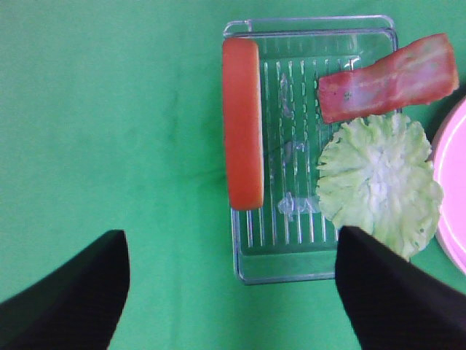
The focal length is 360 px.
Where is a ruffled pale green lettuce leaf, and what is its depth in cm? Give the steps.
Position in the image: (378, 183)
Edge pixels: (323, 150), (441, 202)
Size in pixels = √((441 - 323)² + (202 - 150)²) = 129 px
Actual size ≈ 10.3 cm
Distance = focal length × actual size / size in pixels = 360 × 10.3 / 129 = 28.7 cm
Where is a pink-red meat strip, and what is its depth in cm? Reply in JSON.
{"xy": [390, 76], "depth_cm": 28.3}
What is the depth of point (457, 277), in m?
0.332
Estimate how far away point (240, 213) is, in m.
0.317
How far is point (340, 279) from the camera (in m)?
0.118
